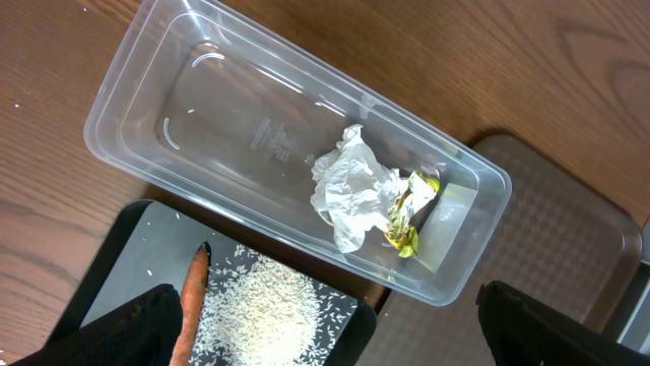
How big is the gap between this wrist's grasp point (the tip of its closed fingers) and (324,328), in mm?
306

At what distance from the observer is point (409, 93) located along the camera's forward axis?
0.360 metres

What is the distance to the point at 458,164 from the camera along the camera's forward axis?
310 millimetres

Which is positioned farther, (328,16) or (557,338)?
(328,16)

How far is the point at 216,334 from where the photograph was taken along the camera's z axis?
0.349m

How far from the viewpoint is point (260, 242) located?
34.8 centimetres

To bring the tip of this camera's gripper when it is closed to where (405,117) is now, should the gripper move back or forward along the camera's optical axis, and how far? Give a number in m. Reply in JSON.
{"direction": "forward", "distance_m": 0.162}

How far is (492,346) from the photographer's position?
3.55 inches

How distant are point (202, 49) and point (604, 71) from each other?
1.549 feet

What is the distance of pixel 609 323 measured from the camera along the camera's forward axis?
0.433 metres

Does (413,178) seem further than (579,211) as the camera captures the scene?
No

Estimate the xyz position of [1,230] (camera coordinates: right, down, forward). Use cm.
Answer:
(-30.1, 4.3, 30.2)

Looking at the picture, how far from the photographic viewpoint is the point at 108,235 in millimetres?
312

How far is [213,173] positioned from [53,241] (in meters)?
0.163

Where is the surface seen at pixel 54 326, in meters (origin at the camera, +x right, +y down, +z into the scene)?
(-0.269, 0.141, 0.322)

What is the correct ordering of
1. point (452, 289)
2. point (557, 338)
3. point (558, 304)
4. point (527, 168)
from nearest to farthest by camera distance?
point (557, 338) → point (452, 289) → point (527, 168) → point (558, 304)

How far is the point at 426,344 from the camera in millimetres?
401

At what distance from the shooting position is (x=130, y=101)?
0.793 ft

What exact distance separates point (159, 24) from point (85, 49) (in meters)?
0.121

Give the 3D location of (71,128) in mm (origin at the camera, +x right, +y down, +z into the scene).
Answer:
(-236, -51, 301)

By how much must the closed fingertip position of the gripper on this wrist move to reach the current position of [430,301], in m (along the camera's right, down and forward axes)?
(0.090, 0.068, 0.190)

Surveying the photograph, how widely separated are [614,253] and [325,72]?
0.473m

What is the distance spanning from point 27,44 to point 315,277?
345 millimetres

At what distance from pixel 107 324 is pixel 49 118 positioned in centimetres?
32.1

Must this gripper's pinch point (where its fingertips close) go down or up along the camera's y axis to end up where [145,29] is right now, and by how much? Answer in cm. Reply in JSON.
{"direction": "up", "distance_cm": 13.6}

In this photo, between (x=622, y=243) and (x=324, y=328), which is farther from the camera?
(x=622, y=243)

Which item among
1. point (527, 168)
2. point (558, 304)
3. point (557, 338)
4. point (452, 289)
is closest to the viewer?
point (557, 338)
